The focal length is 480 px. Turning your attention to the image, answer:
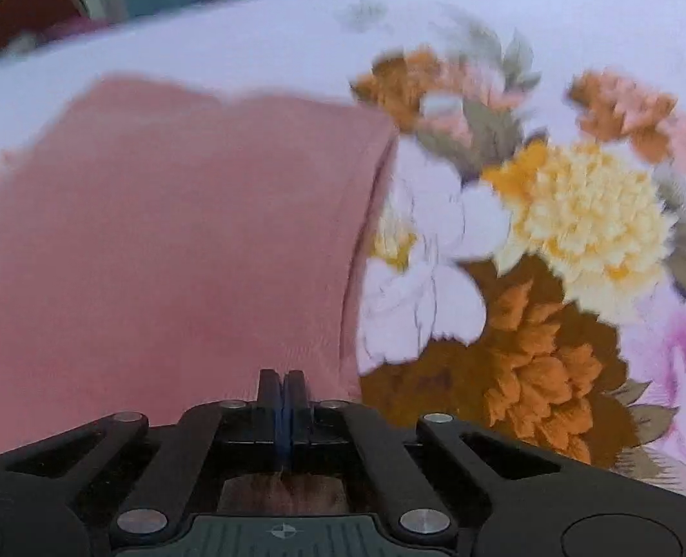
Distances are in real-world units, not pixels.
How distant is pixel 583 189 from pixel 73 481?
0.280 m

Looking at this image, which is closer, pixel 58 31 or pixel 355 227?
pixel 355 227

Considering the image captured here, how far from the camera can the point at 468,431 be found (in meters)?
0.086

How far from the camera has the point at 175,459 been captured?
0.069m

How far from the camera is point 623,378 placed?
18.4cm

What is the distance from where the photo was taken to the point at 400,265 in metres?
0.238

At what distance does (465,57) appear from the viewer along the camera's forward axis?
13.85 inches

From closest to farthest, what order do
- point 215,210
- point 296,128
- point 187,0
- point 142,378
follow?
point 142,378 < point 215,210 < point 296,128 < point 187,0

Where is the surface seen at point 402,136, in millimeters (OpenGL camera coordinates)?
(40, 91, -300)

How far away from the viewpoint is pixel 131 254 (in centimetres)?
20.9

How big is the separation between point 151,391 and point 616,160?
0.292 metres

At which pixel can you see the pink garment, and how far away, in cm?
(168, 240), 21.1 cm

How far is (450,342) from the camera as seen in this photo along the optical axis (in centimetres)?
20.9

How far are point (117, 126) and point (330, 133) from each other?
0.147 meters

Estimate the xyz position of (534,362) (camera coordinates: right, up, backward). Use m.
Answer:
(0.084, -0.036, -0.196)

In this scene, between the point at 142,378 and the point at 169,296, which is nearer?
the point at 142,378

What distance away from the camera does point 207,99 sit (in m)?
0.299

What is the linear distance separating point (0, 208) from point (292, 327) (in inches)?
8.44
